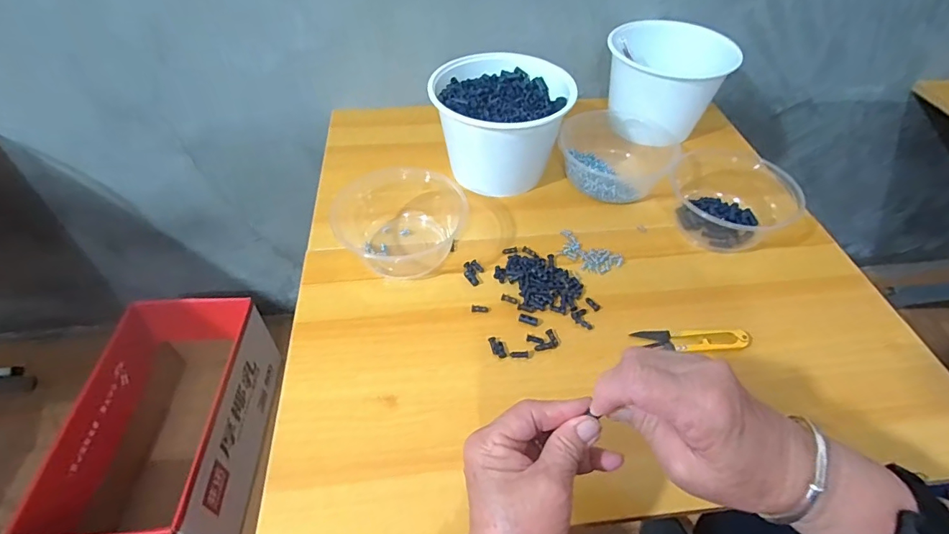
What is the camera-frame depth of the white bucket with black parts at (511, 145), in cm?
56.3
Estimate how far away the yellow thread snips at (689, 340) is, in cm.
43.1
